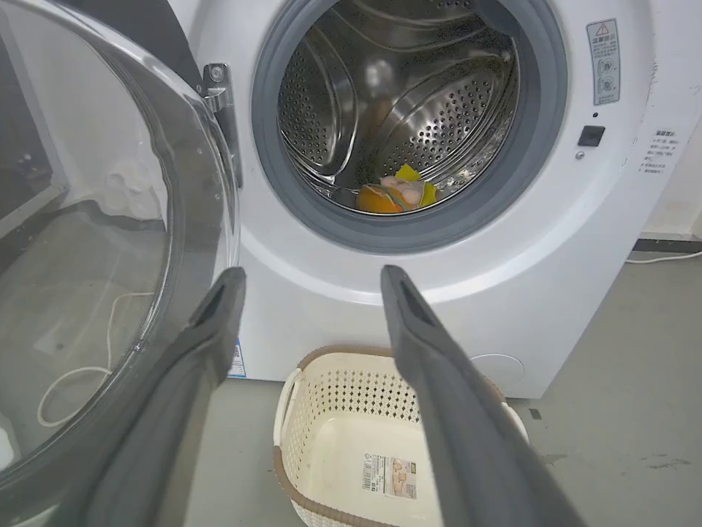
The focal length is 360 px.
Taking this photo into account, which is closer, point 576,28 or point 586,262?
point 576,28

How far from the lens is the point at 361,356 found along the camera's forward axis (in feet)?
1.889

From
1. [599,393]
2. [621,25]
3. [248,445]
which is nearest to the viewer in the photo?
[621,25]

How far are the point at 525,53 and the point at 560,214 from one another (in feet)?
0.656

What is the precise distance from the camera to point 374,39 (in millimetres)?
663

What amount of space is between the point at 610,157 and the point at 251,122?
0.411m

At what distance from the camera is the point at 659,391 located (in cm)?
72.7

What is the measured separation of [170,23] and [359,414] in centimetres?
60.7

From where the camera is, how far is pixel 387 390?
1.996 ft

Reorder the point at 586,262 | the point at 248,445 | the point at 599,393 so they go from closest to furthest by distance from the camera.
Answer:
the point at 586,262
the point at 248,445
the point at 599,393

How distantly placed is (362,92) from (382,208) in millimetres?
259

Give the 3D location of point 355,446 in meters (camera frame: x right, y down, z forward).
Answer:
(0.005, 0.301, 0.596)

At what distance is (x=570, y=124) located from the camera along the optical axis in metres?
0.401

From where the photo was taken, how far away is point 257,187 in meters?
0.448

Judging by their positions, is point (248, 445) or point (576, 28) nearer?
point (576, 28)

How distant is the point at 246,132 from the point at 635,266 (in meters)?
1.130

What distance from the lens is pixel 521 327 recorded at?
1.822 ft

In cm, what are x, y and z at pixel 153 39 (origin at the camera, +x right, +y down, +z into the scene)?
(-14.9, -17.0, 24.9)

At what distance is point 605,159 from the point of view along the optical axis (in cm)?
42.2

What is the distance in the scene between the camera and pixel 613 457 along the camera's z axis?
621 millimetres

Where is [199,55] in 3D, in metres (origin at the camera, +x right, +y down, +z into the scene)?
(-0.161, -0.222, 0.358)

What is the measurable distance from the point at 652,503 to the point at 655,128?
557 millimetres
